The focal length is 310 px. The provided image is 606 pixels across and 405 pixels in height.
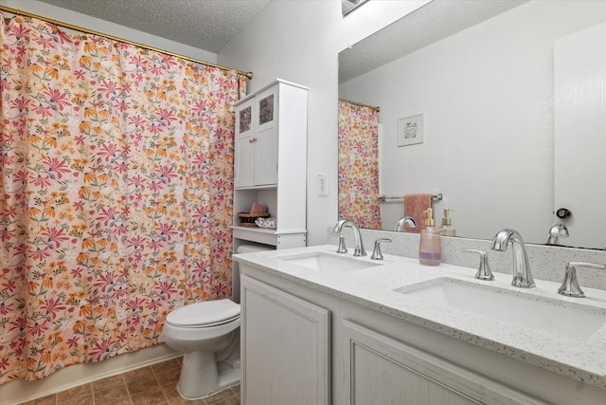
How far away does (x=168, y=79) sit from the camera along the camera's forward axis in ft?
6.91

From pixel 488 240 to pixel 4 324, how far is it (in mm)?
2403

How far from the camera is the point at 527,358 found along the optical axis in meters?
0.50

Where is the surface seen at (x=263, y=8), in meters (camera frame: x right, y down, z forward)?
(-0.29, -1.45, 2.29)

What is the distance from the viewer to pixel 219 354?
74.9 inches

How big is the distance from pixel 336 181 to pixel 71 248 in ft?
5.23

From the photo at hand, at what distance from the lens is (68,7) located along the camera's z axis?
2.27m

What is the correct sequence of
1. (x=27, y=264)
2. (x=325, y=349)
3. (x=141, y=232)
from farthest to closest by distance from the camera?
(x=141, y=232) > (x=27, y=264) > (x=325, y=349)

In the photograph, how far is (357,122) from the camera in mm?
1594

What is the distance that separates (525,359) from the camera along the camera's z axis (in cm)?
50

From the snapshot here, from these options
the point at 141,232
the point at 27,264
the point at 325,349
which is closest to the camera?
the point at 325,349

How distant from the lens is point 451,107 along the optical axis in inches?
46.7

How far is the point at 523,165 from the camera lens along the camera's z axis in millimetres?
996

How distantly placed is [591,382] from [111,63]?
8.11 feet

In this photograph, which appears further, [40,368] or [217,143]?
[217,143]

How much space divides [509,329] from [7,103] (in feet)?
7.81

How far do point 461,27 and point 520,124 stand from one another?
0.46m

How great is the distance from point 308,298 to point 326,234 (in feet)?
2.55

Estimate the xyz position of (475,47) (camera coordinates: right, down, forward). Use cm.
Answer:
(63, -56, 111)

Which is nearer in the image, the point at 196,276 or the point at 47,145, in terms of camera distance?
the point at 47,145

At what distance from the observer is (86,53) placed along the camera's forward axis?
1.85m

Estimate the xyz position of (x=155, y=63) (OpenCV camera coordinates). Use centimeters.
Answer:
(-99, -94, 206)
